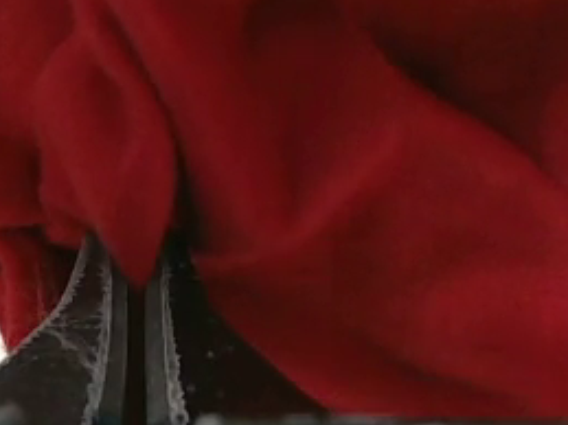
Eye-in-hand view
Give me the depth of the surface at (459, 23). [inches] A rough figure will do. About 6 inches.
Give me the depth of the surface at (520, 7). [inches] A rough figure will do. About 6 inches.
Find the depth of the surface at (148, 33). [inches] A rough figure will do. About 5 inches.
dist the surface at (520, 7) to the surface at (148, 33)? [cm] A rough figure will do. About 7 centimetres.
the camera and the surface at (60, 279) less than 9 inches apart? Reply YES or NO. YES.
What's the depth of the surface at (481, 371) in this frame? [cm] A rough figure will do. About 16 centimetres.
